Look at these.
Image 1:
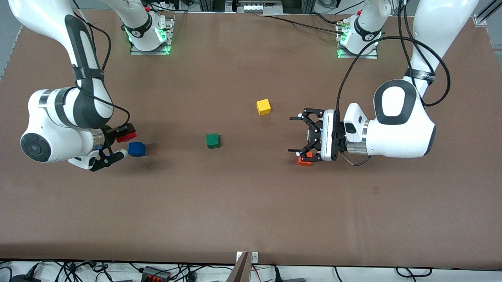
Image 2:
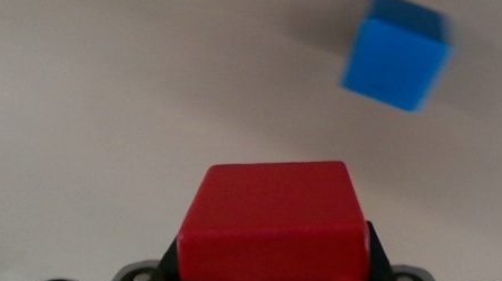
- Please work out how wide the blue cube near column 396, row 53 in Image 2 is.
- 52 mm
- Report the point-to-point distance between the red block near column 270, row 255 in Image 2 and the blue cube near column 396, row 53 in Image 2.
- 155 mm
